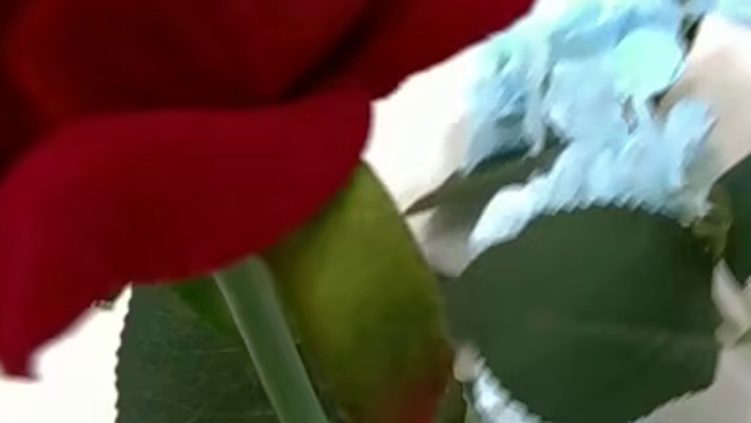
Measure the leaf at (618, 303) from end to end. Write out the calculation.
Physical span ≈ 9.1 cm
Endpoints: (489, 366), (711, 259)
Span in pixels = √((711 − 489)² + (366 − 259)²) = 246 px
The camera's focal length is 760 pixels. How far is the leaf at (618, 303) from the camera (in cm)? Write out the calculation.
Distance = focal length × physical span ÷ span in pixels = 760 × 9.1 ÷ 246 = 28.1 cm
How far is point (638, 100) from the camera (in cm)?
33.7
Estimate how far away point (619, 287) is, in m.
0.265
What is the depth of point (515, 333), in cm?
26.3
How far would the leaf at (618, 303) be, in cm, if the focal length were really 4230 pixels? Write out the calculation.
Distance = focal length × physical span ÷ span in pixels = 4230 × 9.1 ÷ 246 = 156.5 cm
